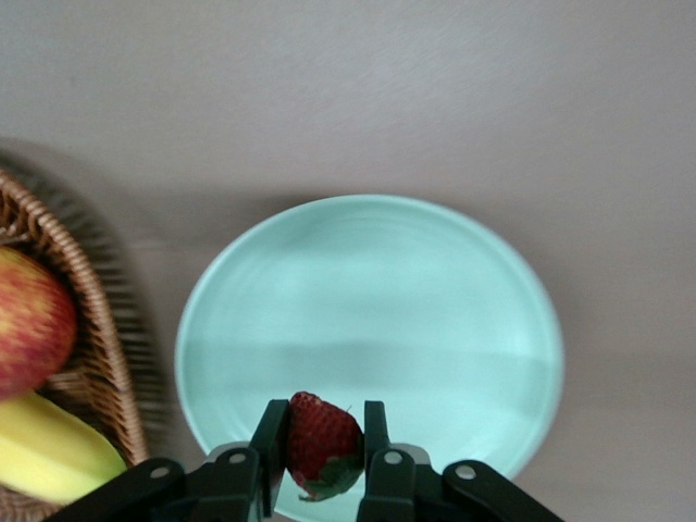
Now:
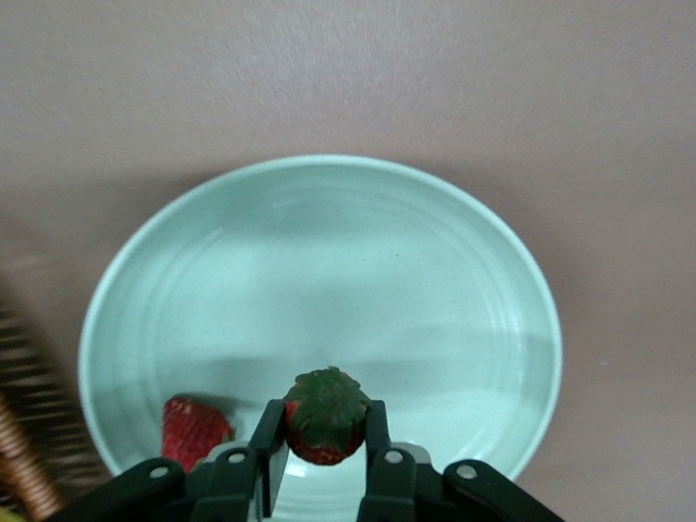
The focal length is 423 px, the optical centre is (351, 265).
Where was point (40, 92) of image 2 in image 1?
[184, 124]
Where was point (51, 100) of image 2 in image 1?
[190, 130]
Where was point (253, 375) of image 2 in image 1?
[302, 359]
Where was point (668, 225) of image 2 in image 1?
[662, 284]
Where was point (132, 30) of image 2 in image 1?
[256, 87]
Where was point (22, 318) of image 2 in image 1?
[135, 287]
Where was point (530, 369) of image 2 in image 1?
[528, 387]
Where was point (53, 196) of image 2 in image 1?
[177, 198]
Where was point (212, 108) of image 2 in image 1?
[304, 148]
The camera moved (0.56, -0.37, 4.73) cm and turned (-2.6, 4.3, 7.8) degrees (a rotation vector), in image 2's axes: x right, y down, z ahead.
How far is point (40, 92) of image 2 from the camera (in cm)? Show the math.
In image 1: (184, 124)
Lens distortion: small
Corrected for the turn = (184, 124) rotated by (2.6, -4.3, -7.8) degrees = (123, 125)
Shift in x = 123 − 40 = 83 px
Pixels from centre = 123 − 351 = -228 px
Depth = (focal length × move right − pixels from centre × move ahead) ÷ shift = (423 × 0.56 − (-228) × 4.73) ÷ 83 = (236.88 − (-1078.44)) ÷ 83 = 1315.32 ÷ 83 = 15.8 cm
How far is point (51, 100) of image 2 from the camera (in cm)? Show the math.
In image 1: (190, 130)
Lens distortion: small
Corrected for the turn = (190, 130) rotated by (2.6, -4.3, -7.8) degrees = (131, 130)
Shift in x = 131 − 51 = 80 px
Pixels from centre = 131 − 351 = -220 px
Depth = (focal length × move right − pixels from centre × move ahead) ÷ shift = (423 × 0.56 − (-220) × 4.73) ÷ 80 = (236.88 − (-1040.6)) ÷ 80 = 1277.48 ÷ 80 = 16.0 cm
